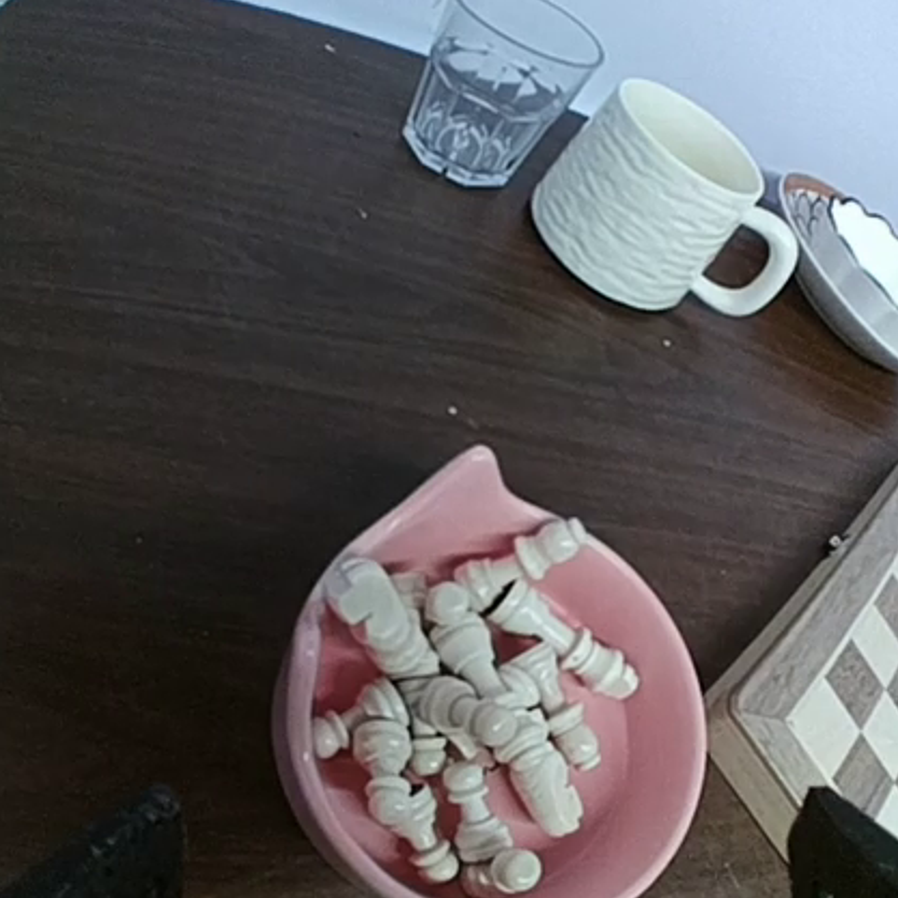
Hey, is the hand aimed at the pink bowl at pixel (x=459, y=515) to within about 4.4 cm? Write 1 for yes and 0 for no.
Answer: 1
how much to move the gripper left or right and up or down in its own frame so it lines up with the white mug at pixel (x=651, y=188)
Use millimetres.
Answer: The in-plane displacement from the gripper axis to the white mug at pixel (x=651, y=188) amounts to 73 mm right and 73 mm up.
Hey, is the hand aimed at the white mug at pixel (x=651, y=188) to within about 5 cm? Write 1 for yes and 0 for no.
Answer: 0
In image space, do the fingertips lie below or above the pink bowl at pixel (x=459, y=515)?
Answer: The fingertips appear below the pink bowl at pixel (x=459, y=515) in the image.
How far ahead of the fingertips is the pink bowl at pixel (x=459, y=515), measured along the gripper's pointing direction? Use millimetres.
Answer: Projected onto the approach axis, the distance from the fingertips to the pink bowl at pixel (x=459, y=515) comes to 129 mm.
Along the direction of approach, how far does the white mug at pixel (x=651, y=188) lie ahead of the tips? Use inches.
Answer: Only counting the approach direction, the white mug at pixel (x=651, y=188) is forward of the fingertip plane by 10.7 in.
